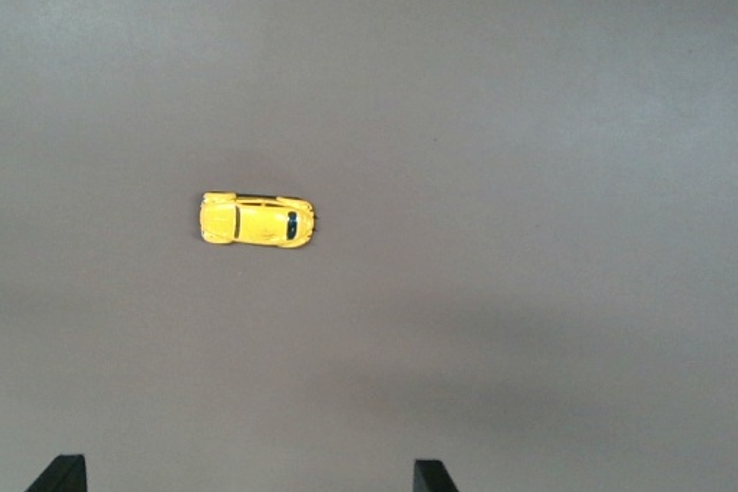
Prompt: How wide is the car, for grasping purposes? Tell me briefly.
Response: Roughly 4.4 cm.

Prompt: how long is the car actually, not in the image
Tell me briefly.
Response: Roughly 10.6 cm.

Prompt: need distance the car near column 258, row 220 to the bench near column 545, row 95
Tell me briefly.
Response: About 28.3 cm apart.

